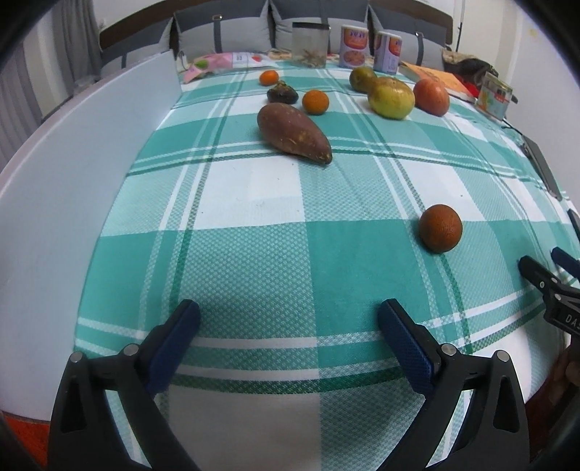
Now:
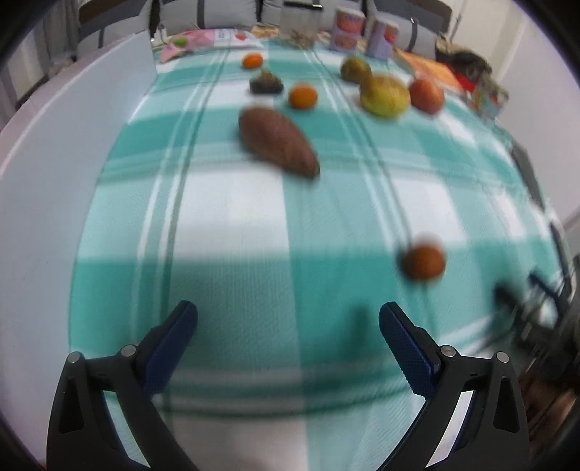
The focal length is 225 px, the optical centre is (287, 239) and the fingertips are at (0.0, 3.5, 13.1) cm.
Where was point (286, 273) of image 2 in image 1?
[302, 241]
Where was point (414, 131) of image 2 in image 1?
[422, 127]
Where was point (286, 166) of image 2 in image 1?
[301, 156]
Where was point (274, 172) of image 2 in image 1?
[291, 161]
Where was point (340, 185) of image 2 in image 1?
[353, 171]
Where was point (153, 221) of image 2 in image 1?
[176, 203]
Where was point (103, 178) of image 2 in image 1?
[132, 173]
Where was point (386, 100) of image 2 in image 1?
[391, 98]
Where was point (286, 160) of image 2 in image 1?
[301, 148]
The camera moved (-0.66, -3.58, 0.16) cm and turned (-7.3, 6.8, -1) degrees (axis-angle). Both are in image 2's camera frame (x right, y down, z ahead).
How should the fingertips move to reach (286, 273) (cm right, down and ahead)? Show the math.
Same point in image 1: (302, 241)
Lens distortion: small
With the camera's turn undone = (302, 241) rotated by (7.3, -6.8, 1) degrees = (275, 212)
Disparity in y = 212 - 273 = -61 px
Pixels from centre = 212 - 239 = -27 px
Depth = (focal length · move down - pixels from centre · move ahead) / disparity = (225 · (-3.58) - (-27) · 0.16) / (-61) = (-805.5 - (-4.32)) / (-61) = -801.18 / (-61) = 13.1 cm
Right of the camera = (x - centre x) · depth / focal length = (286 - 287) · 13.1 / 225 = -0.1 cm
Down from the camera = (y - centre y) · depth / focal length = (273 - 239) · 13.1 / 225 = 2.0 cm
Offset = (right, down, depth) - fingertips = (-0.1, 2.0, 13.1) - (0.0, 3.5, 13.1) = (-0.1, -1.5, 0.0) cm
Between the fingers? maybe
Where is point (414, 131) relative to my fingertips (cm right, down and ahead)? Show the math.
Same point in image 1: (422, 127)
Lens distortion: too large to triangulate
Depth ≈ 22.9 cm
Right of the camera ≈ 16.4 cm
Down from the camera ≈ -13.9 cm
Offset = (right, down, depth) - fingertips = (16.4, -13.9, 22.9) - (0.0, 3.5, 13.1) = (16.4, -17.4, 9.8) cm
Between the fingers? no
